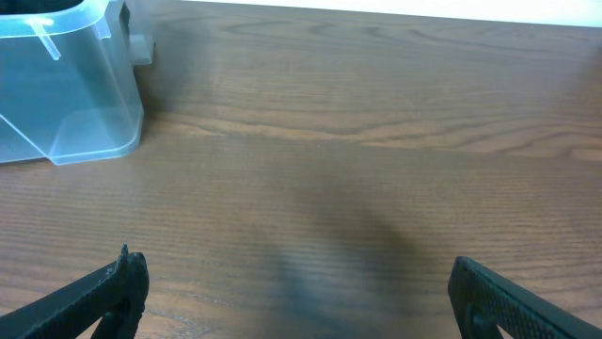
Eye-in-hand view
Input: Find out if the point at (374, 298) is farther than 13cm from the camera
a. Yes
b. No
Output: a.
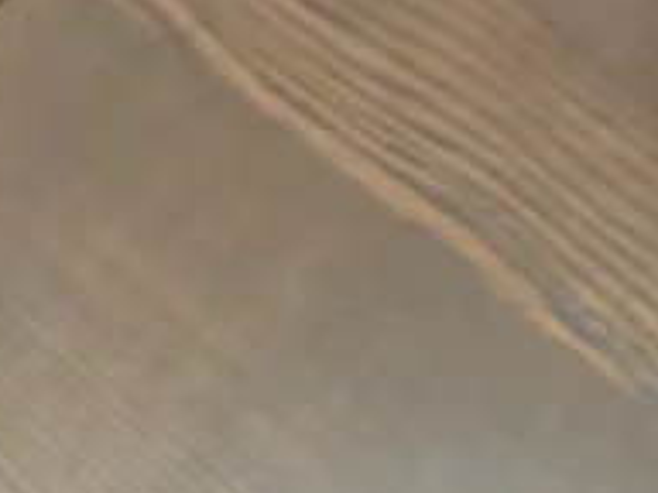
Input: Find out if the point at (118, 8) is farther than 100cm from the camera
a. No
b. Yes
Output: a.
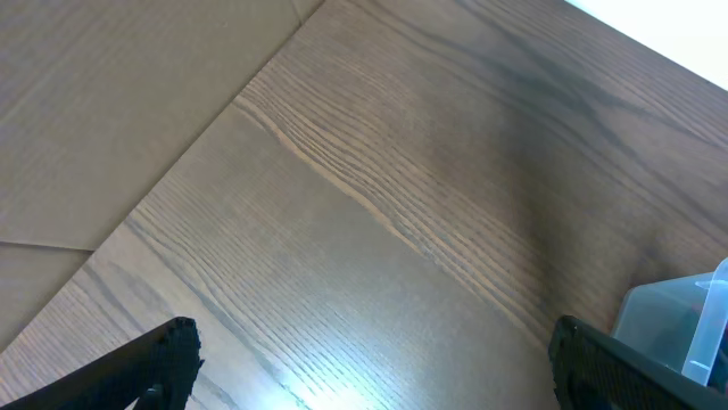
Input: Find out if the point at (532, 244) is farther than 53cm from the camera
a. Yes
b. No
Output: b.
